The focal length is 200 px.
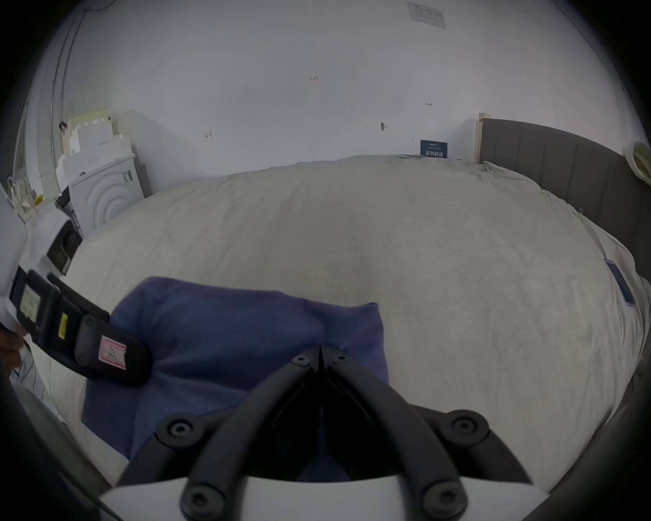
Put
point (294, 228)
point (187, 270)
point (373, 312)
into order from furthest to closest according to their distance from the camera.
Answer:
point (294, 228)
point (187, 270)
point (373, 312)

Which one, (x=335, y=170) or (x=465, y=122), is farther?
(x=465, y=122)

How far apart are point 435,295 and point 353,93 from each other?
1.07 meters

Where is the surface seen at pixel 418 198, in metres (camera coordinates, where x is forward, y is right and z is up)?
(0.379, 0.197, 0.130)

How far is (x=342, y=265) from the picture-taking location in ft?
0.74

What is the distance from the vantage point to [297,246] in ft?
0.86

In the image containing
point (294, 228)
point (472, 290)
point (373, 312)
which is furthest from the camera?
point (294, 228)

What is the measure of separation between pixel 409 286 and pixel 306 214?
0.719 ft

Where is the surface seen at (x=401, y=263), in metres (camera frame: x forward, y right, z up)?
(0.222, 0.088, -0.003)

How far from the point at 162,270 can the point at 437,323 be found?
36.3 centimetres

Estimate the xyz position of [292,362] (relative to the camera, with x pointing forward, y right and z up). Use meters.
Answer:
(0.084, -0.015, -0.047)

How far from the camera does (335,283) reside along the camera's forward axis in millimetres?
205

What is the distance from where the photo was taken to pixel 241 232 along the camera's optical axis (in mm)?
309

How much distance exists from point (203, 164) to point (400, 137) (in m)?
1.16

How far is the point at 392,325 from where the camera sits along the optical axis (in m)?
0.16

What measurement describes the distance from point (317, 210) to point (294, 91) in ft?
2.92

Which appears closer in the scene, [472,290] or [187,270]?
[472,290]

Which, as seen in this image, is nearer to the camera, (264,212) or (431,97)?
(264,212)

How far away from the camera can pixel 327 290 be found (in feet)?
0.65

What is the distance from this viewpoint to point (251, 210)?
0.38 m

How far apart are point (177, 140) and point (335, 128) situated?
990 millimetres

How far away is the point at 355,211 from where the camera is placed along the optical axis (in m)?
0.34

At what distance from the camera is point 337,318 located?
0.13 meters
